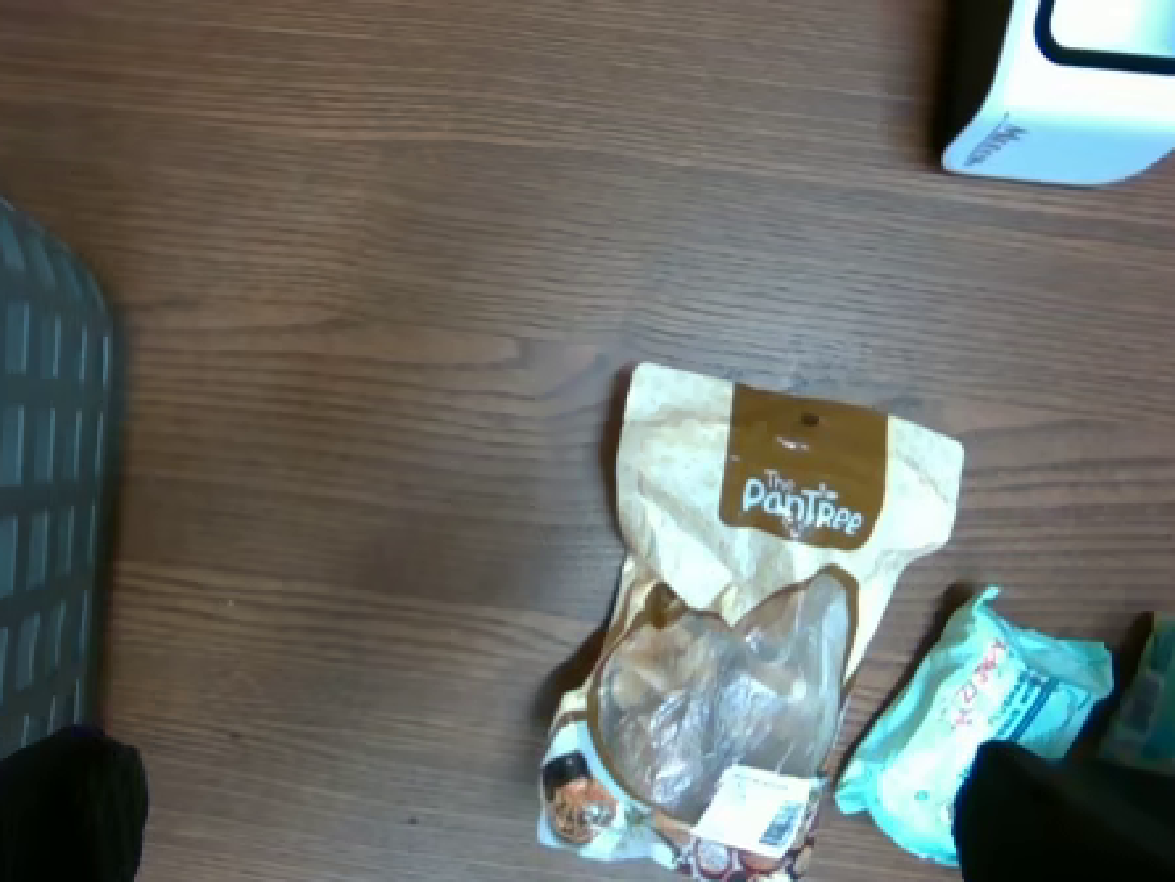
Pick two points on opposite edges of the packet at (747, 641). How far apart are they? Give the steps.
True size ≈ 21.2 cm
Edges: (692, 876), (805, 399)
Size in the image = sqrt((805 - 692)^2 + (876 - 399)^2) = 490 px
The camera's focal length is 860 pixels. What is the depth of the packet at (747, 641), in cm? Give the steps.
Distance = focal length * true size / size in the image = 860 * 21.2 / 490 = 37.2 cm
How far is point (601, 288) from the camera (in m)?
0.39
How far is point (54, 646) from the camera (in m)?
0.32
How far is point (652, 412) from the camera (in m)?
0.36
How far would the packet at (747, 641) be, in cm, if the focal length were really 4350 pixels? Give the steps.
Distance = focal length * true size / size in the image = 4350 * 21.2 / 490 = 188.2 cm
